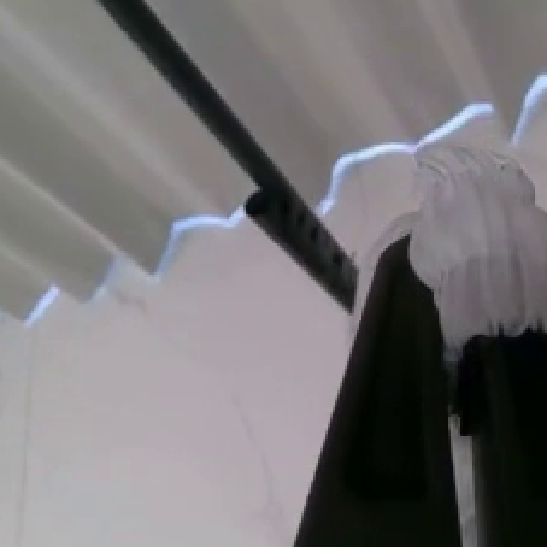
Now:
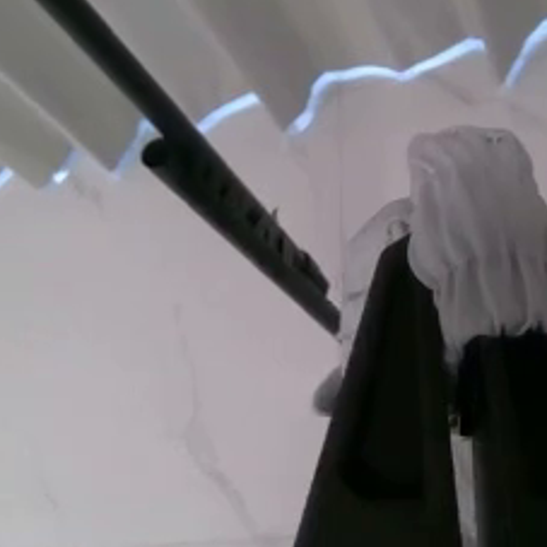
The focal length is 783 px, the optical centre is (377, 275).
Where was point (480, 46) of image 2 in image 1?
[486, 109]
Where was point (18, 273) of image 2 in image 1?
[74, 387]
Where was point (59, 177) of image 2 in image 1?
[102, 289]
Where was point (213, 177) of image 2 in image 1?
[302, 223]
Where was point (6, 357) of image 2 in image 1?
[73, 469]
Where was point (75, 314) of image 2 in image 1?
[136, 416]
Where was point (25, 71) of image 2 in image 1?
[66, 192]
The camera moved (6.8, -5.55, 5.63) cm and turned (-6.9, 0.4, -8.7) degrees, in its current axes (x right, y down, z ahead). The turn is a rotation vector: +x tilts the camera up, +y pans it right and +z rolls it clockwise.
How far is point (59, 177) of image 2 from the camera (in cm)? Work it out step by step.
Match in image 1: (102, 289)
Lens distortion: small
With the camera's turn undone = (102, 289) rotated by (6.9, -0.4, 8.7) degrees = (102, 152)
Disparity in x = 102 − 59 = 43 px
Pixels from centre = 102 − 377 = -275 px
Depth = (focal length × move right − pixels from centre × move ahead) ÷ disparity = (783 × 6.8 − (-275) × 5.63) ÷ 43 = (5324.4 − (-1548.25)) ÷ 43 = 6872.65 ÷ 43 = 159.8 cm
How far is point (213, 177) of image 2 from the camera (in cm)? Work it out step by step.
Match in image 1: (302, 223)
Lens distortion: small
With the camera's turn undone = (302, 223) rotated by (6.9, -0.4, 8.7) degrees = (311, 116)
Disparity in x = 311 − 213 = 98 px
Pixels from centre = 311 − 377 = -66 px
Depth = (focal length × move right − pixels from centre × move ahead) ÷ disparity = (783 × 6.8 − (-66) × 5.63) ÷ 98 = (5324.4 − (-371.58)) ÷ 98 = 5695.98 ÷ 98 = 58.1 cm
